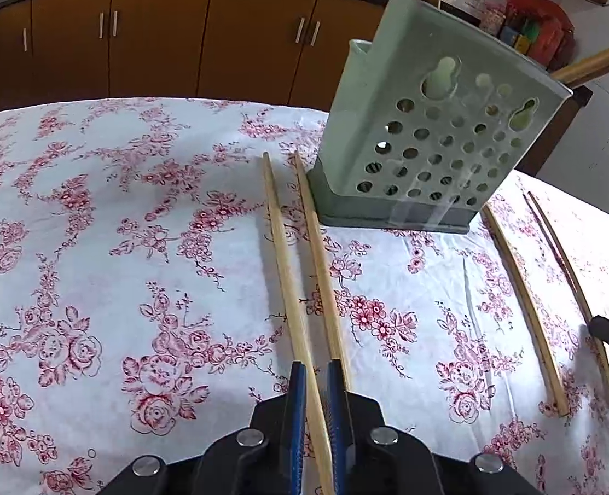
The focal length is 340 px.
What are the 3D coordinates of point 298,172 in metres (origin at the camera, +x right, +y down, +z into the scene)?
(-0.004, -0.053, 0.233)

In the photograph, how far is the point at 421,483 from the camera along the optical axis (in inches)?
2.15

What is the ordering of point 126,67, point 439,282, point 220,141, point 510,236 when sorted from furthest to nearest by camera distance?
point 126,67 → point 510,236 → point 220,141 → point 439,282

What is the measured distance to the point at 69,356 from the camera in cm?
11.4

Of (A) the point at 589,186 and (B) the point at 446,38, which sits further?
(A) the point at 589,186

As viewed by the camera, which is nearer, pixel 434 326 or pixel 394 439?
pixel 394 439

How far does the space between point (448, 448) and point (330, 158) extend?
0.170 meters

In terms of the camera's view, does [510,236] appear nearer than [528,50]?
Yes

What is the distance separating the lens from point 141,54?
1.014m

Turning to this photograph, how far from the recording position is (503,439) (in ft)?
0.431

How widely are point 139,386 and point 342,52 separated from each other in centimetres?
132.3

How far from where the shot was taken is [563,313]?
0.699 feet

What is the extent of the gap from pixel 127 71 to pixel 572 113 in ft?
7.076

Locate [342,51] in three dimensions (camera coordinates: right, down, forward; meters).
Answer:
(0.137, -0.758, 1.138)

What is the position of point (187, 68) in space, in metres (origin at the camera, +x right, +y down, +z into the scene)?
(-0.441, -0.691, 1.102)

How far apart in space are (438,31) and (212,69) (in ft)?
4.072

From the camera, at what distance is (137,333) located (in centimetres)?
13.1

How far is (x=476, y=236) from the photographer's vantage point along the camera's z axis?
24.5cm

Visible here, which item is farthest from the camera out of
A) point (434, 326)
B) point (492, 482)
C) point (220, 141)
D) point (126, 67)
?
point (126, 67)

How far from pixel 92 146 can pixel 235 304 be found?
0.567 ft

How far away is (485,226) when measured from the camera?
0.260 meters

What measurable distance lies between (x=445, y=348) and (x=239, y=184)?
0.158m

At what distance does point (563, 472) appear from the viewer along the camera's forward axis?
0.392 ft
